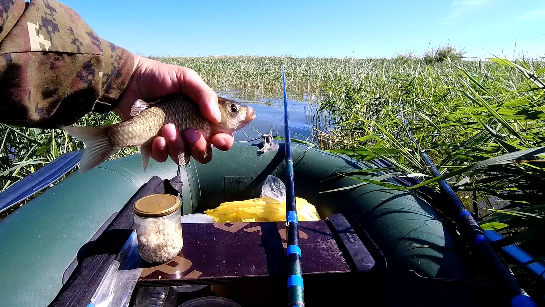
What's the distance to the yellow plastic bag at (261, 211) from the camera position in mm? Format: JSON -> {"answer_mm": 838}
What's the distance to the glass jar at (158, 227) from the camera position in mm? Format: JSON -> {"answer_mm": 553}
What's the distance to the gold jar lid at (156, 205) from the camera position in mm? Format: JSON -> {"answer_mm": 558}
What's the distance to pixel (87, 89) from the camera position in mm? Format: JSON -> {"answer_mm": 628}
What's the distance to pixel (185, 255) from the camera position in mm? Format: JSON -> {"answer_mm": 592}
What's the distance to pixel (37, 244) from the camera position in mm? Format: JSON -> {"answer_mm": 663}
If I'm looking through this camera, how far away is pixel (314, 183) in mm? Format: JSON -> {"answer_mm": 1032}
